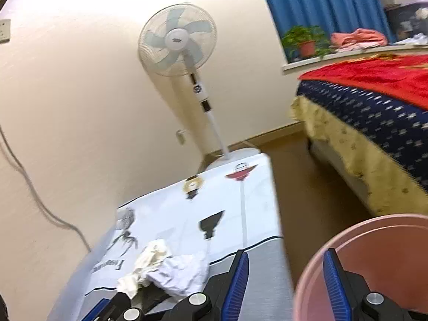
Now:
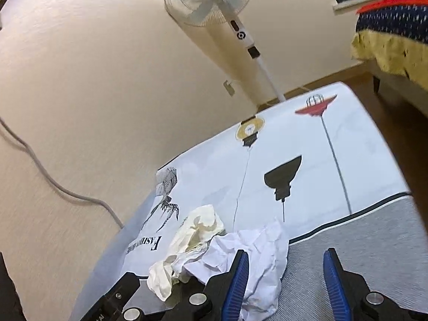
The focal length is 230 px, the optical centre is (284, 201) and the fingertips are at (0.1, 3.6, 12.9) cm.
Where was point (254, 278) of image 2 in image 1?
[186, 284]
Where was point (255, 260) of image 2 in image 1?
[189, 271]
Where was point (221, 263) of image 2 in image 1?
[170, 273]
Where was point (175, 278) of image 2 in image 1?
[140, 282]
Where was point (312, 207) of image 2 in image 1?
[224, 244]
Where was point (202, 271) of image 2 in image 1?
[159, 277]
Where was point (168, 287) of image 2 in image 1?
[134, 290]
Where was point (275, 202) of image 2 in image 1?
[203, 240]
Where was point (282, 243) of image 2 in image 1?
[205, 263]
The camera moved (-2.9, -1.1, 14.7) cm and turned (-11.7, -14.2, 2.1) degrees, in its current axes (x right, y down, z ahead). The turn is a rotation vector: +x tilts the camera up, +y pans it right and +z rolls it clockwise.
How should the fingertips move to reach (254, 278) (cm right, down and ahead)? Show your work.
Match in image 1: (186, 284)
Lens distortion: too large to triangulate
Depth by eye ≈ 16.9 cm
Right of the camera ≈ -2.3 cm
Down from the camera ≈ 6.0 cm
Offset = (right, down, depth) − fingertips = (-2.3, 6.0, 16.9) − (0.1, 3.6, 12.9) = (-2.4, 2.4, 4.0) cm
Between the fingers? no
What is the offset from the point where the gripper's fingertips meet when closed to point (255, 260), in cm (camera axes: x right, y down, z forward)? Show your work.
Match in image 1: (189, 271)
Lens distortion: too large to triangulate
Depth by eye ≈ 18.2 cm
Right of the camera ≈ -2.4 cm
Down from the camera ≈ 4.9 cm
Offset = (right, down, depth) − fingertips = (-2.4, 4.9, 18.2) − (0.1, 3.6, 12.9) = (-2.5, 1.3, 5.3) cm
Between the fingers? no
